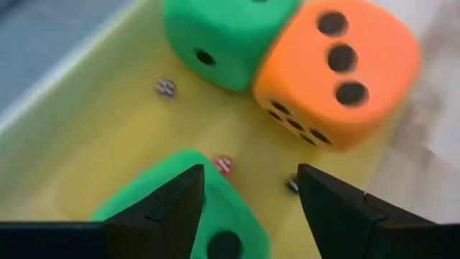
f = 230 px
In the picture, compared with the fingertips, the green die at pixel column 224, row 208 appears lower.
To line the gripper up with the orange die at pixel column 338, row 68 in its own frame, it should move 5 centimetres right and 4 centimetres up.
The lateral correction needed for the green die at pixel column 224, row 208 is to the left.
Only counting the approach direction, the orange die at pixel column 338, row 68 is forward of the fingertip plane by 4 centimetres.
